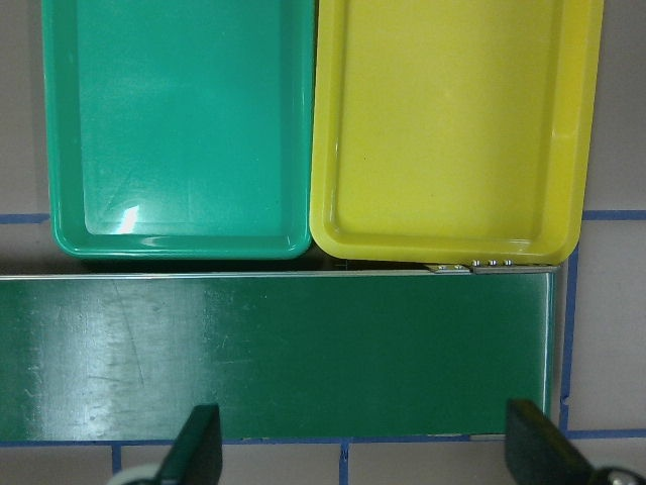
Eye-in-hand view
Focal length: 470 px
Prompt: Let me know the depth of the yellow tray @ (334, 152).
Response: 464 millimetres.

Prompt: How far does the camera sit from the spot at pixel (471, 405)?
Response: 429 millimetres.

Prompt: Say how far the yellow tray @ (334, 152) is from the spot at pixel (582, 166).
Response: 239 millimetres.

